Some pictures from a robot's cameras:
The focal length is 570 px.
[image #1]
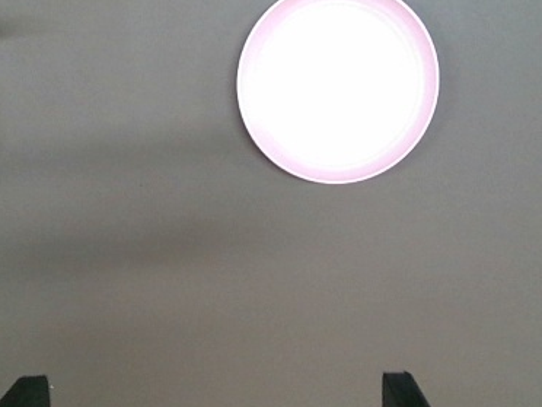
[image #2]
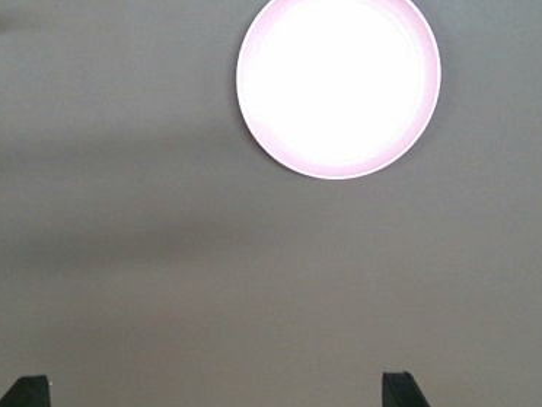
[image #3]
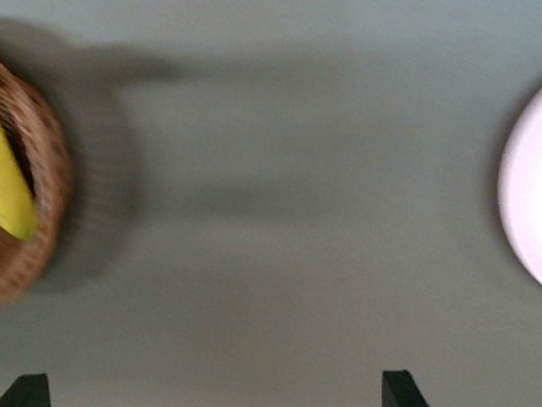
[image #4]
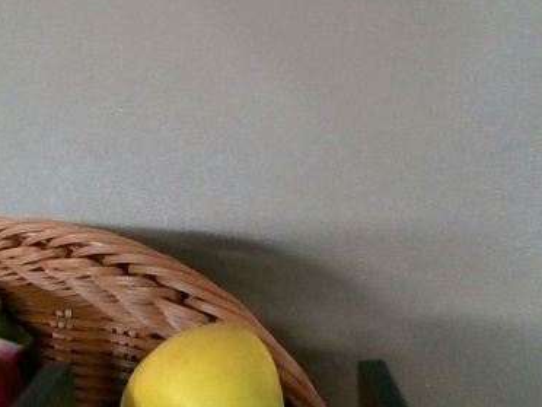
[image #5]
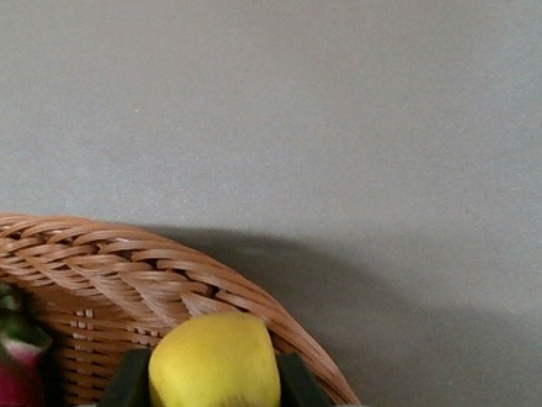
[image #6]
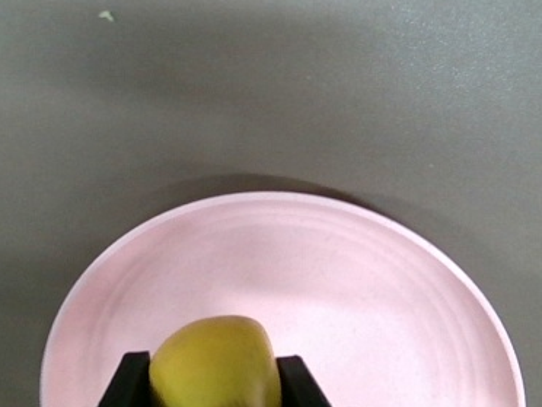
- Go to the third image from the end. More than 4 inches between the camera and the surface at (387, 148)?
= yes
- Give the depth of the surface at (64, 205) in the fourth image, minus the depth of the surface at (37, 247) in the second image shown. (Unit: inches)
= -13.0
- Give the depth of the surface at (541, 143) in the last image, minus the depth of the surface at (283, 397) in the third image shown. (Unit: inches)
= -11.2
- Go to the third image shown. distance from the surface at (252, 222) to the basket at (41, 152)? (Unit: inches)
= 6.8
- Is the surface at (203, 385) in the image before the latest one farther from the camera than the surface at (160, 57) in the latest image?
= no
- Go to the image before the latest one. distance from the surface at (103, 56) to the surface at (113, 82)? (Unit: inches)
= 0.6
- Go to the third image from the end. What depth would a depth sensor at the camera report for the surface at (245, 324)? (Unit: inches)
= 6.8
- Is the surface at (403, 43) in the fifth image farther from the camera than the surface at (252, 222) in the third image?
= no
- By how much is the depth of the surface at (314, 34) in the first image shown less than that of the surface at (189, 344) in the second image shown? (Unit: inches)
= 3.6
